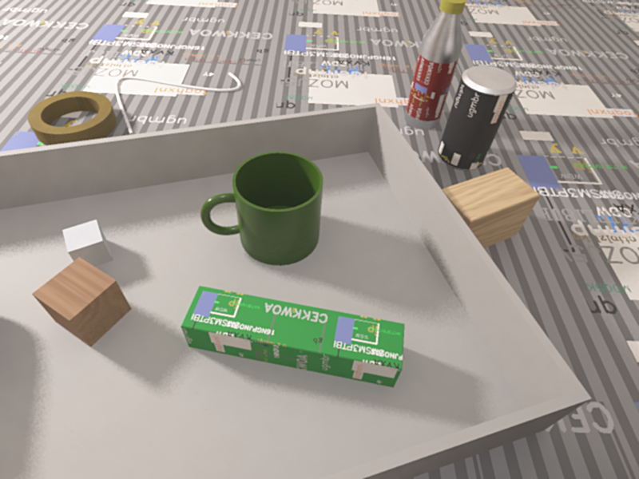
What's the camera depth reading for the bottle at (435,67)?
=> Around 0.569 m
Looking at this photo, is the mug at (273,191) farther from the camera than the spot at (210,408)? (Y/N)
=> Y
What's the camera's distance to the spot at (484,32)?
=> Around 0.888 m
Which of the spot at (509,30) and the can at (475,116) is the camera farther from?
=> The spot at (509,30)
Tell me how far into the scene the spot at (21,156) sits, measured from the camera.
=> Around 0.449 m
